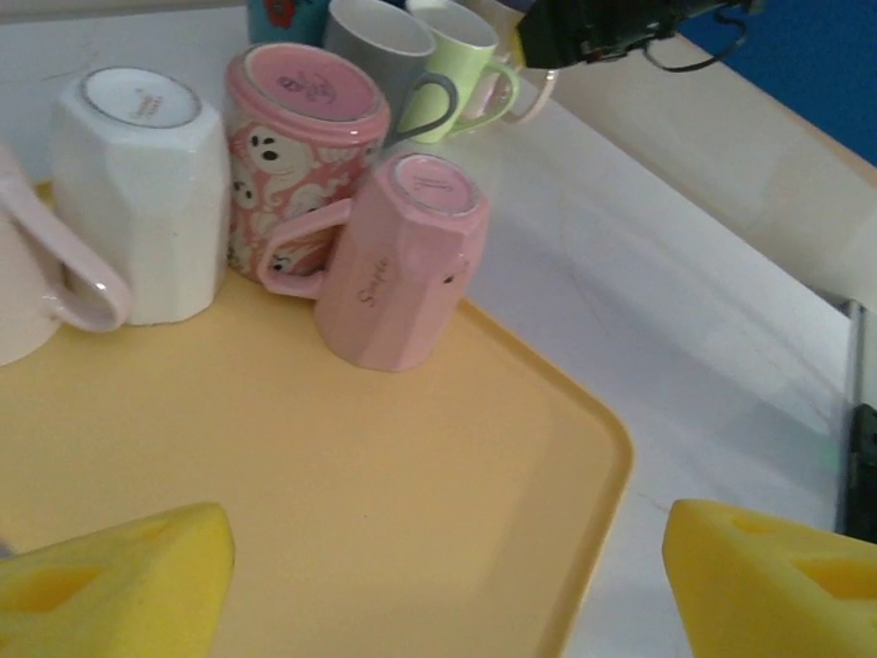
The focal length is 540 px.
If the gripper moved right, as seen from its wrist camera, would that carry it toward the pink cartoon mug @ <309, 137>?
no
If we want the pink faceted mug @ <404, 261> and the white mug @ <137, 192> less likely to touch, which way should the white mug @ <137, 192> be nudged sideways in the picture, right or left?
left
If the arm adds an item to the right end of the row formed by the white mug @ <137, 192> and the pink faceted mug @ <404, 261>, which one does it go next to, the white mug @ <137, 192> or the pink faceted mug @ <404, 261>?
the pink faceted mug
